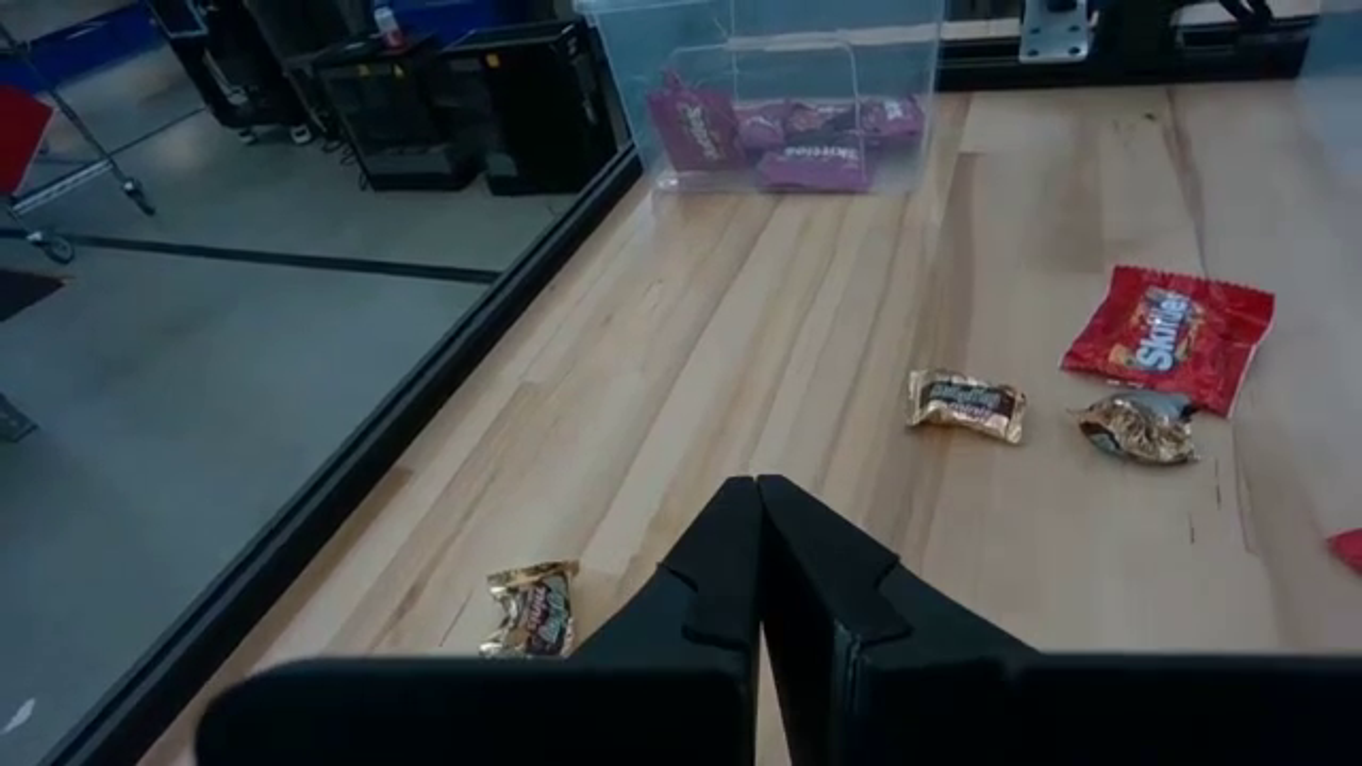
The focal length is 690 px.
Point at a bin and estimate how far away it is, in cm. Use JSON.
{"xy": [773, 86], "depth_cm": 46.4}
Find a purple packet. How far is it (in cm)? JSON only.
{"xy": [692, 113], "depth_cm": 49.7}
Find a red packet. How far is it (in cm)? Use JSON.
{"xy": [1175, 330], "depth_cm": 32.4}
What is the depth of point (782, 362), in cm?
37.6
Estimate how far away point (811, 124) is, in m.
0.474
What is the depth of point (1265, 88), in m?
0.500
